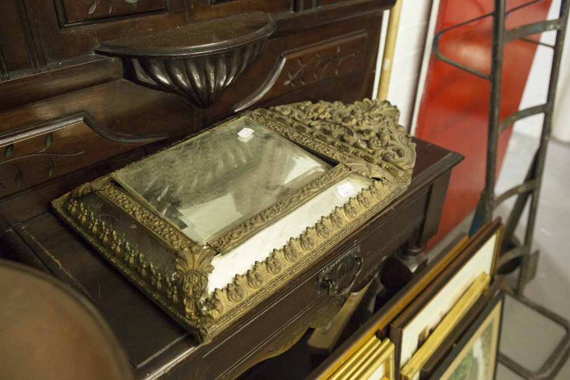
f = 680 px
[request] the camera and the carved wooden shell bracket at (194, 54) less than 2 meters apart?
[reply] yes
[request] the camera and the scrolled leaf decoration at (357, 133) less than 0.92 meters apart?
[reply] no
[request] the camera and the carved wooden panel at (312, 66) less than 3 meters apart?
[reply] yes
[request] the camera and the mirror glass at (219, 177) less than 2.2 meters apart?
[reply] yes
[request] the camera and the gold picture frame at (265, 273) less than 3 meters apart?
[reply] yes
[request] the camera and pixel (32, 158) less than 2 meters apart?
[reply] yes
